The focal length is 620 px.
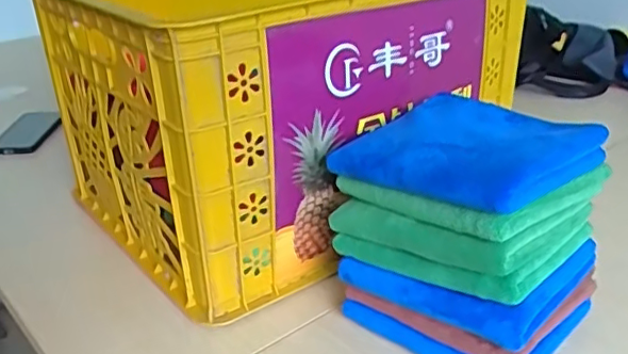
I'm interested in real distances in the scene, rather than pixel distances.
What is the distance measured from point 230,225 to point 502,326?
23.7 cm

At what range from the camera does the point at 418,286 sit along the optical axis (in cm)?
51.4

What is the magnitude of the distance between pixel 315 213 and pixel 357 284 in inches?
3.98

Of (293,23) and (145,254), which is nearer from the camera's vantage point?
(293,23)

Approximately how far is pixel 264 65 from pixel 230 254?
6.70 inches

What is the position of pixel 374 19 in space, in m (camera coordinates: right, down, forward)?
(0.057, -0.150, 0.596)

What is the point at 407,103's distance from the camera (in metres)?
0.647

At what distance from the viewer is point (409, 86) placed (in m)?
0.662

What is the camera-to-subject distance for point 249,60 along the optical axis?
516mm

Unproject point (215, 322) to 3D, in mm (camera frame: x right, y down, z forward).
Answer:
(-93, 137, 589)

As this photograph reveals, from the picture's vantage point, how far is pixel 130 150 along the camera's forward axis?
62.1 cm

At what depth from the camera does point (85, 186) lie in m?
0.808

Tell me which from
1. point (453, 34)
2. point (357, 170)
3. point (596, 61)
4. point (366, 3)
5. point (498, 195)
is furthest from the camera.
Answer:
point (596, 61)

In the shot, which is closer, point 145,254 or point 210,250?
point 210,250

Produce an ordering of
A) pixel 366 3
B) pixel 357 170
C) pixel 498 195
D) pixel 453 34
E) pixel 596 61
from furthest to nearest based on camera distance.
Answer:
pixel 596 61
pixel 453 34
pixel 366 3
pixel 357 170
pixel 498 195

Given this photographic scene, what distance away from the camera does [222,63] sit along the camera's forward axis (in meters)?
0.505

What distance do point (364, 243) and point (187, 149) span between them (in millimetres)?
169

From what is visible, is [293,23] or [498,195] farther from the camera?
[293,23]

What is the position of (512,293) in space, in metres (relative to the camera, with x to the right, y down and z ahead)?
(0.146, 0.086, 0.461)

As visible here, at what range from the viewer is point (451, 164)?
1.536 feet

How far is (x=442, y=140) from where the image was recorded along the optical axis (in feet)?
1.620

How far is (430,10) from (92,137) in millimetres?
400

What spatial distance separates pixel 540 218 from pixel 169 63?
0.313 m
